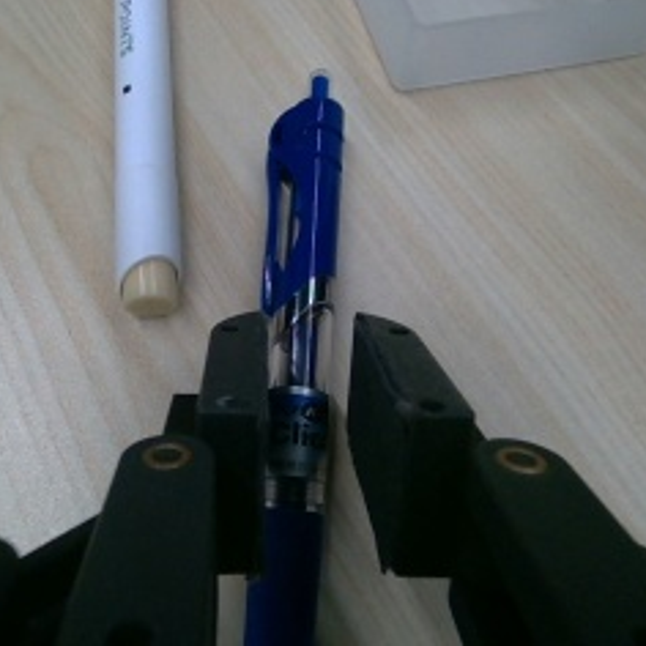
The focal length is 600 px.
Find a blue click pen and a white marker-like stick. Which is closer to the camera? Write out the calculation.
Blue click pen: at (299, 195), depth ≈ 10.2 cm
White marker-like stick: at (143, 140), depth ≈ 12.2 cm
Depths: 10.2 < 12.2
Answer: blue click pen
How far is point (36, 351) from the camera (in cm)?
11.6
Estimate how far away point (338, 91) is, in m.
0.14
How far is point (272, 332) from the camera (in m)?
0.10
